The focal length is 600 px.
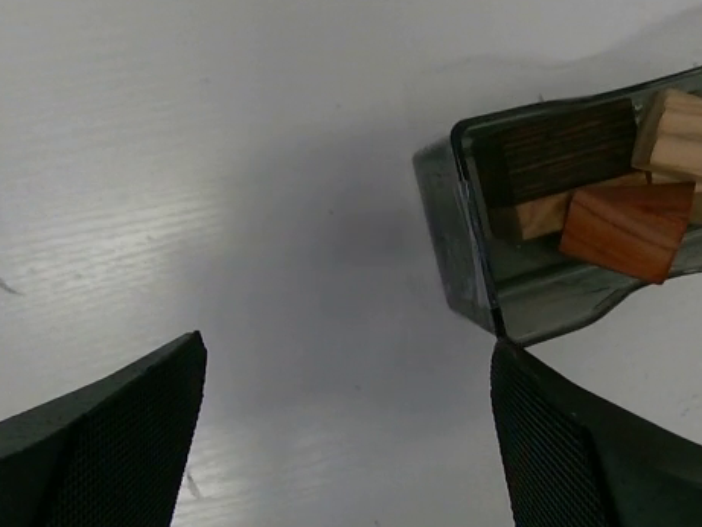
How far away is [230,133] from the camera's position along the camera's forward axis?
24.5 centimetres

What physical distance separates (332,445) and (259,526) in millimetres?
47

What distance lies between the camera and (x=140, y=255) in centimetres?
24.3

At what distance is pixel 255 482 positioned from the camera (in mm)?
258

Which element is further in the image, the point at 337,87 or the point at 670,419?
the point at 670,419

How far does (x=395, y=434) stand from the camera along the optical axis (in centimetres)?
26.6

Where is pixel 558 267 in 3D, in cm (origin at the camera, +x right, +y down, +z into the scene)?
(9.6, 0.2, 27.3)

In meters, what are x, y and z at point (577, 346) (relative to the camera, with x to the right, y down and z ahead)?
(0.107, 0.039, 0.278)

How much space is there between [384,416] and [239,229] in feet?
0.340

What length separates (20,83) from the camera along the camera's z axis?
231 millimetres

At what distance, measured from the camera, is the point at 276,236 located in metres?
0.251

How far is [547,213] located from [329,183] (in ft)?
0.295

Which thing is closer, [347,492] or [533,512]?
[533,512]

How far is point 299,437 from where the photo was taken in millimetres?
259

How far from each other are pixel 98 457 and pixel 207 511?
0.596 ft

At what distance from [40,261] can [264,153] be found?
3.86 inches

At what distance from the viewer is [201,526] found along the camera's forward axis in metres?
0.255

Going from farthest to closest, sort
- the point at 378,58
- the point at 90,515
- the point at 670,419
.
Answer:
the point at 670,419 > the point at 378,58 > the point at 90,515

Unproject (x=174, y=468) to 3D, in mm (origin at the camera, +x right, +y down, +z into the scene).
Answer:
(-38, 44, 127)

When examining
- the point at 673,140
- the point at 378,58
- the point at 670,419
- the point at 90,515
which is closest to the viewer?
the point at 90,515

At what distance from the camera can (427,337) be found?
265 millimetres

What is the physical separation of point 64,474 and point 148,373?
32mm

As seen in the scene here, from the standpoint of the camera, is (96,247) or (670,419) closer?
(96,247)
